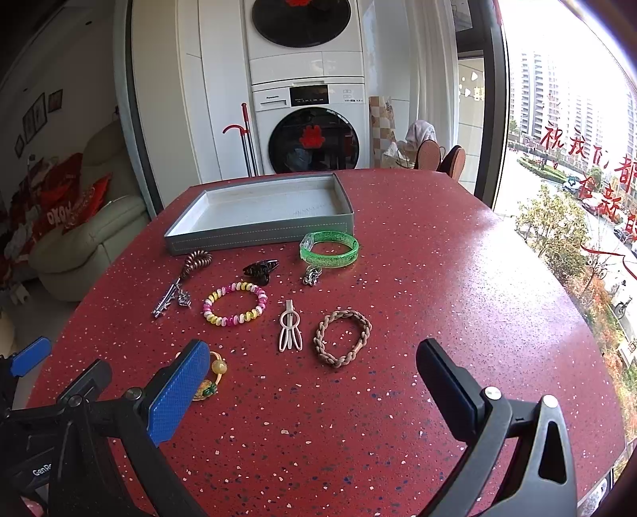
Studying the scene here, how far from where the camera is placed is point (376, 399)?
0.537 feet

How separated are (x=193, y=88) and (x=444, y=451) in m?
1.40

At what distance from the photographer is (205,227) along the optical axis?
0.41m

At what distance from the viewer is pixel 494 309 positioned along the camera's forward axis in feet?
0.70

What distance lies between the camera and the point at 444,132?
91.8 cm

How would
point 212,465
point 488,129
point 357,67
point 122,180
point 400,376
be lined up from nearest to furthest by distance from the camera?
1. point 212,465
2. point 400,376
3. point 488,129
4. point 357,67
5. point 122,180

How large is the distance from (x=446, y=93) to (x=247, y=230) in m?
1.14

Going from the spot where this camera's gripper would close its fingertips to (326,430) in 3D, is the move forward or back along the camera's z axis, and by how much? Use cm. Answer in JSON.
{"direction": "forward", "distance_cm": 1.9}

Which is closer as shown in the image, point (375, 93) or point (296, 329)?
point (296, 329)

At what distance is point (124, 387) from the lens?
0.561 ft

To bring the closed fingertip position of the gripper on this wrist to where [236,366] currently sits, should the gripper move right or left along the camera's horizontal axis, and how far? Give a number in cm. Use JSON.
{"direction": "left", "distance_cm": 6.7}

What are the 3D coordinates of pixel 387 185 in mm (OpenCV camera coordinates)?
(170, -194, 507)

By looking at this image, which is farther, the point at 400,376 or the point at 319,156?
the point at 319,156

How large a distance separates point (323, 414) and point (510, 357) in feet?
0.60

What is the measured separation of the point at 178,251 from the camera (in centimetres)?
34.3

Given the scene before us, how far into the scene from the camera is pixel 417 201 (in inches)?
17.23

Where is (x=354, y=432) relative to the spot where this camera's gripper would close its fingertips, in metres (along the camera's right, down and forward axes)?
(0.029, 0.078, 0.016)

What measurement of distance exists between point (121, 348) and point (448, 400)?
1.008 ft

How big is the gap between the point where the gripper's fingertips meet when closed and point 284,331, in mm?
97

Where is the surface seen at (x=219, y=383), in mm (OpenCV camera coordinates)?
(-79, 95, 183)

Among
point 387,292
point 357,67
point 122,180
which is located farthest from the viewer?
point 122,180

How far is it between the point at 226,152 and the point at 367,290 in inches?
51.48

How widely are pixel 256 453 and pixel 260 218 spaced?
354 mm

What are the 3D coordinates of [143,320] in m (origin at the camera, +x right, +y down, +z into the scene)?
(-0.204, 0.059, 0.243)

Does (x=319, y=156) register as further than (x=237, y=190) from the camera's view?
Yes

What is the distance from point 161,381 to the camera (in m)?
0.07

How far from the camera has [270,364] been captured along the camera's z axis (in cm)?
19.7
